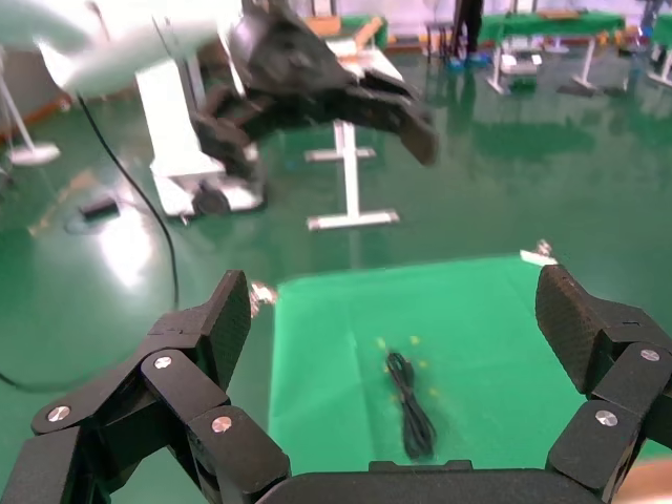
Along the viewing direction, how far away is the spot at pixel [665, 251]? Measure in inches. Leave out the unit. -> 73.2
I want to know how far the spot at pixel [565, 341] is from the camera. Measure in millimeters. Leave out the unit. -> 127
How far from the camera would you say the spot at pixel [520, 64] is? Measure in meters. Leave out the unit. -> 4.032
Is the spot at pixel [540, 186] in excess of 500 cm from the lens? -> No
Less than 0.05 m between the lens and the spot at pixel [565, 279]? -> No
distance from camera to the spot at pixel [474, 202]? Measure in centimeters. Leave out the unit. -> 231.8
